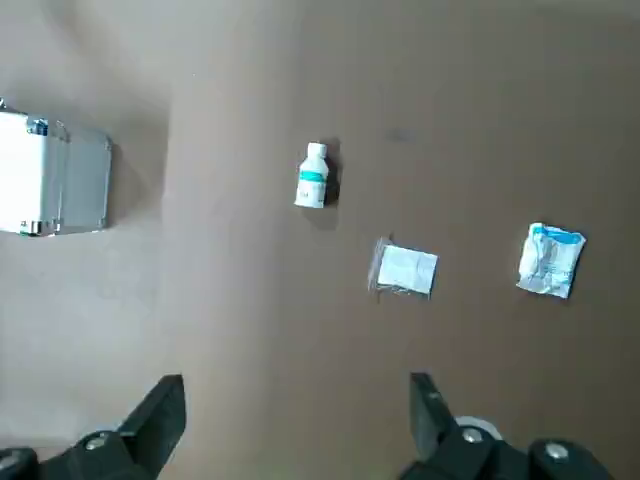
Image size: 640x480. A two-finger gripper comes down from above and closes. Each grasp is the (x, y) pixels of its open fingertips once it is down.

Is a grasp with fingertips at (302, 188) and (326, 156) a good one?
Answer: No

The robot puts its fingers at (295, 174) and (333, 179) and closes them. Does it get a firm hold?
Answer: Yes

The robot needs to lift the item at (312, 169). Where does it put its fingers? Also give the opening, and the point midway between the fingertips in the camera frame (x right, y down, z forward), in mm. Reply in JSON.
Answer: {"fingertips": [[295, 173], [333, 178]], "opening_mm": 62, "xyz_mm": [-11, -105, 623]}

